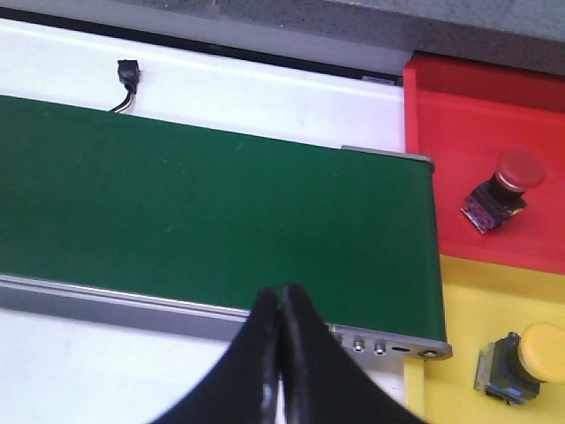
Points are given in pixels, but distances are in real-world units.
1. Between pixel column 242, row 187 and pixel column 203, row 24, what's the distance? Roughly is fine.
26 cm
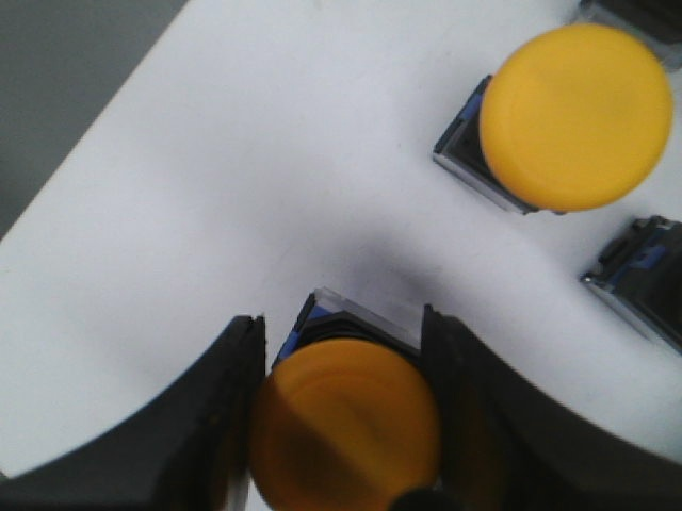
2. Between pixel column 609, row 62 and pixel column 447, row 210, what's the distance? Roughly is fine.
9 cm
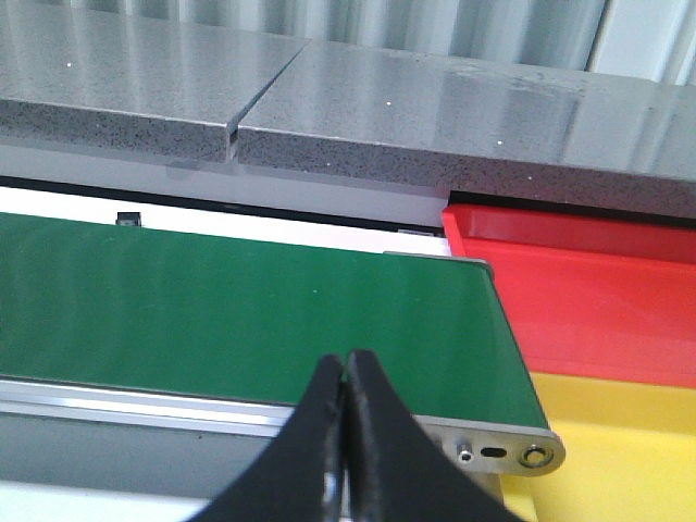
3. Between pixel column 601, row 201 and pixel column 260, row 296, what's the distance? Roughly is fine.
37 cm
